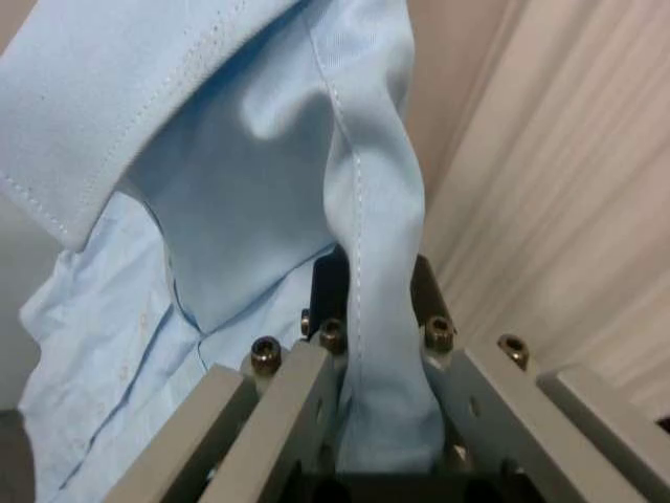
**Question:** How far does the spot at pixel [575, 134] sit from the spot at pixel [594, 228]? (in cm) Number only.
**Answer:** 11.4

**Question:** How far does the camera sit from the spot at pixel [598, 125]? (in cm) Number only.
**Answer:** 50.6

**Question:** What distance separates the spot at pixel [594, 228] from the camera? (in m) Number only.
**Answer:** 0.515

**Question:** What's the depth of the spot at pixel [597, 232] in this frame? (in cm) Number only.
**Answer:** 51.2

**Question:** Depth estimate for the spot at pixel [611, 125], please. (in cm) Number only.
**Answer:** 49.5

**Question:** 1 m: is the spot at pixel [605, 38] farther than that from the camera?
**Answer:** No.

